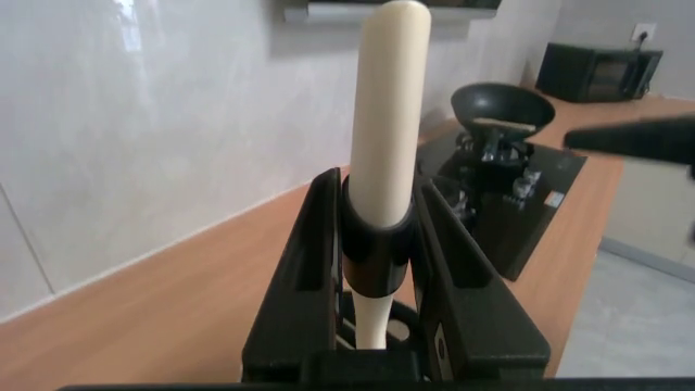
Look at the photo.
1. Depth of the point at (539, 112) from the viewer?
36.6 inches
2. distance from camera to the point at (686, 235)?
58.2 inches
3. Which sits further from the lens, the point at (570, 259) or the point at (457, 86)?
the point at (457, 86)
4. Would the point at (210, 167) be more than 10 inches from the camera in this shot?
yes
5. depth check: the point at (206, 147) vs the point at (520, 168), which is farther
the point at (520, 168)
